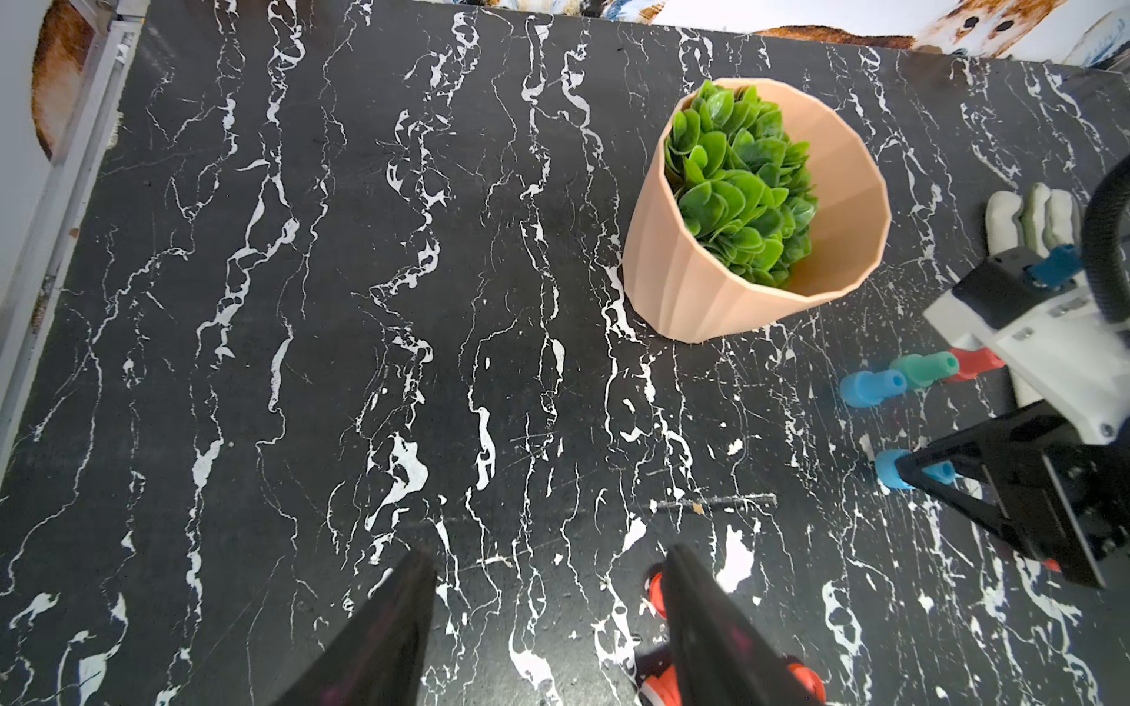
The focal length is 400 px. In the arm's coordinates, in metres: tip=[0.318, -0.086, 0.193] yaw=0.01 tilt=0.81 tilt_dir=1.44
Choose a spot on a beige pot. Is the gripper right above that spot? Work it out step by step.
Beige pot: pixel (696, 302)
Going straight down, the gripper lands at: (513, 519)
Gap right in the image ~ 0.097 m
Gap up in the image ~ 0.113 m
Image right, in the arm's axes = (cos(yaw), sin(yaw)) = (cos(0.01), sin(0.01)) = (1.000, 0.010)
Image up, in the arm's axes = (-sin(yaw), cos(yaw)) = (-0.010, 1.000)
Move = gap right * image right + gap up * image up = 0.097 * (1.000, 0.010) + 0.113 * (-0.010, 1.000) = (0.096, 0.114) m
Goal = tip + move = (0.318, -0.086) + (0.096, 0.114) = (0.414, 0.028) m
Length of the move = sqrt(0.096**2 + 0.114**2) = 0.149 m
Lined up (within 0.02 m)? 0.149 >= 0.02, so no
